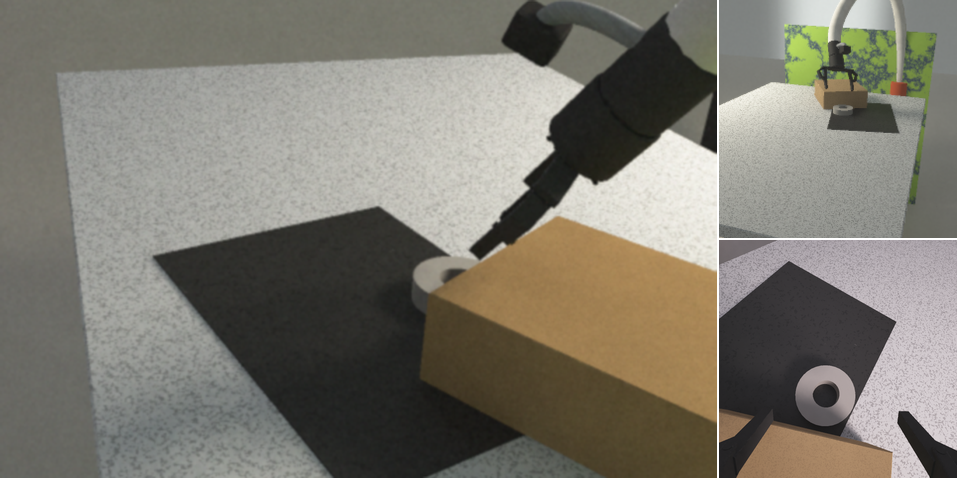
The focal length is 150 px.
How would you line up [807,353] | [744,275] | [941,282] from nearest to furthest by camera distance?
[807,353] < [744,275] < [941,282]

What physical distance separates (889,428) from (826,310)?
0.199 m

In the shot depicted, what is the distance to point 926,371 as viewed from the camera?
0.243 m

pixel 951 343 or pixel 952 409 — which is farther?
pixel 951 343

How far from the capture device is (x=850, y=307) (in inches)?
10.39

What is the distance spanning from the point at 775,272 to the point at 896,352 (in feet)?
0.807

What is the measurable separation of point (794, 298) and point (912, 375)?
0.224 meters

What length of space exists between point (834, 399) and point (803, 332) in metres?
0.107

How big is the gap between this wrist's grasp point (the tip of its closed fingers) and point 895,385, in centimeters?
13.6

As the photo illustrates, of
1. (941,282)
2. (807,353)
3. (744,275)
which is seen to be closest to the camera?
(807,353)

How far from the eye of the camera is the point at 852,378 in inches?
8.50

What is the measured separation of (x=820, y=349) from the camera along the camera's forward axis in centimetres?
22.4

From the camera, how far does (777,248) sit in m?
0.292

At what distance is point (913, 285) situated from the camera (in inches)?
12.45

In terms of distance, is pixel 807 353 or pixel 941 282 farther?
pixel 941 282

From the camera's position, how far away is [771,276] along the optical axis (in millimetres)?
261

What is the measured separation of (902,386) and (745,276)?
30.8cm

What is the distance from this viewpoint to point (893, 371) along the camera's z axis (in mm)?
233

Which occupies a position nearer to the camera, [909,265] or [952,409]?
[952,409]

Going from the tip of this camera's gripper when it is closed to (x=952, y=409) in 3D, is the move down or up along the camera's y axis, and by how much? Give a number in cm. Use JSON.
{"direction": "down", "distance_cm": 3.0}

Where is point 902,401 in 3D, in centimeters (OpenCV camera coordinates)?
(9.1, 6.0, 21.7)

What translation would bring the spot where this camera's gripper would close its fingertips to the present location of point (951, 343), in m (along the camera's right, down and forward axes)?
(0.204, -0.072, 0.155)

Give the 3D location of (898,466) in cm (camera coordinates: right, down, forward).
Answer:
(7.2, 13.0, 18.5)

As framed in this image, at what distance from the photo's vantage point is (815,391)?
0.658ft

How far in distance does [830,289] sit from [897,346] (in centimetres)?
15.2

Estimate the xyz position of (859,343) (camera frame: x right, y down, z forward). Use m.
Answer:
(0.034, -0.023, 0.239)

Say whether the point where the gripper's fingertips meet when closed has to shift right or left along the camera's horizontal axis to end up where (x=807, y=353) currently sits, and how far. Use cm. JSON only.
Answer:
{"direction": "left", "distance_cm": 4.2}
